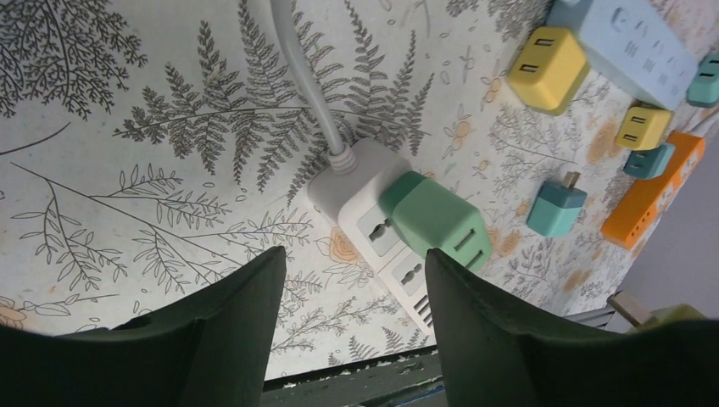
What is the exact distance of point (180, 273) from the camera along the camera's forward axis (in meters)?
0.176

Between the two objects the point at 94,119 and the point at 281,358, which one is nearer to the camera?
the point at 94,119

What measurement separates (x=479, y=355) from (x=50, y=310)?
0.171m

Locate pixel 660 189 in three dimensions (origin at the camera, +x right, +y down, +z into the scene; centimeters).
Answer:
(36.8, -2.2, 44.3)

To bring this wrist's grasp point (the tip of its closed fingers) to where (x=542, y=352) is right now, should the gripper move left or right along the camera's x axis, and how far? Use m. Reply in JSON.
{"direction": "right", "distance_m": 0.029}

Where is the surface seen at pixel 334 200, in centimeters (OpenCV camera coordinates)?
(-1.3, -0.3, 17.9)

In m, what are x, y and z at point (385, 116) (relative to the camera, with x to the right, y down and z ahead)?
(0.013, -0.050, 0.202)

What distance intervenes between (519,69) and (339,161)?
0.143 meters

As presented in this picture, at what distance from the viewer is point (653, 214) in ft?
1.524

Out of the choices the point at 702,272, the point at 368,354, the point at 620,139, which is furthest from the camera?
the point at 702,272

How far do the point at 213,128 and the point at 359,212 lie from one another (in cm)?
7.6

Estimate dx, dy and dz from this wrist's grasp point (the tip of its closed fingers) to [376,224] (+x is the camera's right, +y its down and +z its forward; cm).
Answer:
(1.0, -1.0, 4.0)

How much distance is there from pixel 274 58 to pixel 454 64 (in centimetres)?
11.0

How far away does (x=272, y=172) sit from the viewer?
179 mm

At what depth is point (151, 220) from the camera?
0.517ft

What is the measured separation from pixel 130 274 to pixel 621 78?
364 millimetres

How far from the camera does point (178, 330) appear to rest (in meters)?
0.067

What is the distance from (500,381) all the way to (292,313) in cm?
17.7

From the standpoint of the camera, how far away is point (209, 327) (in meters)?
0.075

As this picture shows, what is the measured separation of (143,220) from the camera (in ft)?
0.510

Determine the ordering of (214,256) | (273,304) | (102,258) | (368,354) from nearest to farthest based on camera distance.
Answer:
(273,304) < (102,258) < (214,256) < (368,354)

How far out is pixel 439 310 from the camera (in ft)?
0.395

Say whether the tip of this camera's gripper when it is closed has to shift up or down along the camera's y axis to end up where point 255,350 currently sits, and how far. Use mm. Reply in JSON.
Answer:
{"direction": "down", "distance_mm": 24}

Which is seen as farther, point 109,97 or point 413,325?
point 413,325

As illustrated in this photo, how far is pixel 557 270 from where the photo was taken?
450mm

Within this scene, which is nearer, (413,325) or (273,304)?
(273,304)

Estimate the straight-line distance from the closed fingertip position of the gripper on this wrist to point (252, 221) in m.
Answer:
0.065
